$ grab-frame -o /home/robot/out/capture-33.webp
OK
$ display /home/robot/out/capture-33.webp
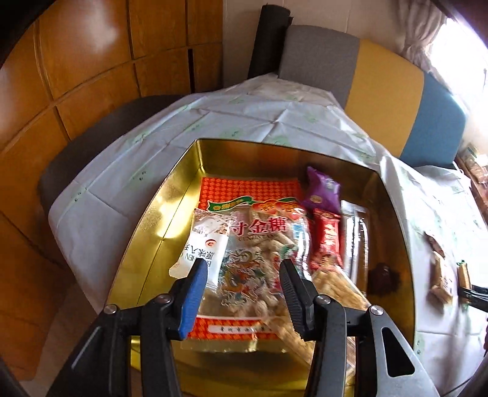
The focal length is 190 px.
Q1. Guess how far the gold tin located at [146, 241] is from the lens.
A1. 17.7 cm

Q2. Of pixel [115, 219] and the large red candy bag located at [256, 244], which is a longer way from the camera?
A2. pixel [115, 219]

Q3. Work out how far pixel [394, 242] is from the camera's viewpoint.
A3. 16.7 cm

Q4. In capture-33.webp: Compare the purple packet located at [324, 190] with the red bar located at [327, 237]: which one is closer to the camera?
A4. the red bar

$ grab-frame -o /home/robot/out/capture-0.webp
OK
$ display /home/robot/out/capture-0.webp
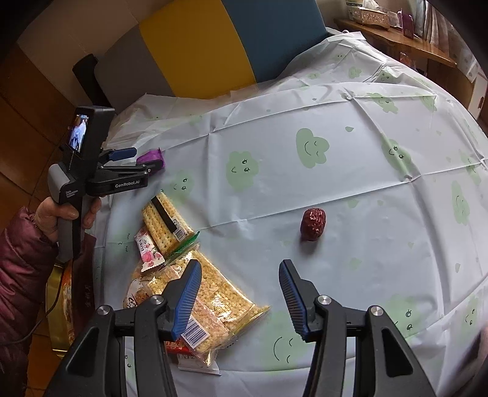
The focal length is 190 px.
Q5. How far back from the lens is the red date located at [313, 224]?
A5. 16.7 cm

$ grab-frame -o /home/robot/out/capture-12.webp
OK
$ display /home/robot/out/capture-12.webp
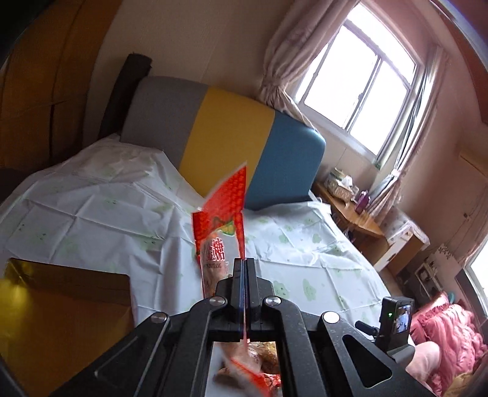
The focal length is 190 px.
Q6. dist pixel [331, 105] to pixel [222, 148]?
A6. 97.8 cm

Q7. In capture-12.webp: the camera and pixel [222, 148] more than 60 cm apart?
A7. yes

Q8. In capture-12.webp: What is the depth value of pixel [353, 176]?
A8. 145.7 cm

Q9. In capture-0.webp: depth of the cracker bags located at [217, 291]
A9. 16.5 cm

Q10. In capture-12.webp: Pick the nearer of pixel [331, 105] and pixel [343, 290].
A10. pixel [343, 290]

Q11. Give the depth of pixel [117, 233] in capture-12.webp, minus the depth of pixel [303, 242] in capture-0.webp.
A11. 16.6 cm

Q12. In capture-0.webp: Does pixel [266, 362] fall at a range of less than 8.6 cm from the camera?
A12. no

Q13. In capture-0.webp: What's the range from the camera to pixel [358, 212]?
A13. 17.2 cm

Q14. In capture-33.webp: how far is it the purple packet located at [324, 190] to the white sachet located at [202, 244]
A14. 15.7 cm

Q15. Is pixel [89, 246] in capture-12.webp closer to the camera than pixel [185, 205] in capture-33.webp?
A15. no

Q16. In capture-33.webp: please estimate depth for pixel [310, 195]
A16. 22.2 cm

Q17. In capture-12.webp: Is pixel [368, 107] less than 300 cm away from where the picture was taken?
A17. yes

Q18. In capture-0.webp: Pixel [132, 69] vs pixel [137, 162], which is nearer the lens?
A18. pixel [137, 162]

